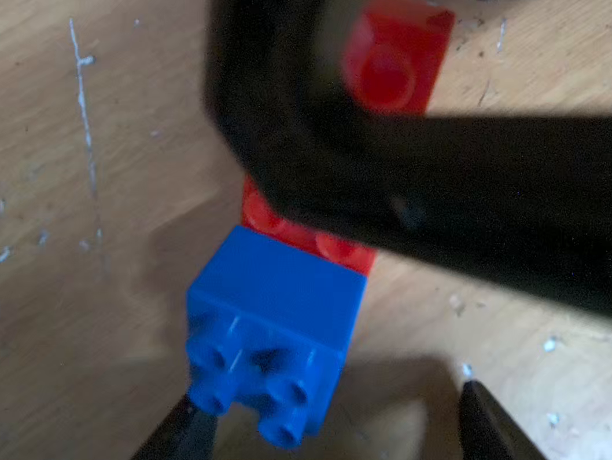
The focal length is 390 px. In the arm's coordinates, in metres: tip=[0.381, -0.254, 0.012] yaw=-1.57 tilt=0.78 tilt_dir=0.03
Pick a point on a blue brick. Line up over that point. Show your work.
Blue brick: pixel (254, 346)
Going straight down, the gripper lands at: (327, 397)
Error right in the image ≈ -0.013 m
Error up in the image ≈ 0.013 m
Image right, in the arm's axes = (cos(yaw), sin(yaw)) = (cos(-1.57), sin(-1.57)) = (0.001, -1.000)
Image up, in the arm's axes = (-sin(yaw), cos(yaw)) = (1.000, 0.001)
Move = error right * image right + error up * image up = -0.013 * (0.001, -1.000) + 0.013 * (1.000, 0.001) = (0.013, 0.013) m
New position = tip + move = (0.381, -0.254) + (0.013, 0.013) = (0.394, -0.241) m
Distance to move = sqrt(0.013^2 + 0.013^2) = 0.018 m
Already lined up (within 0.02 m)? 0.018 < 0.02, so yes
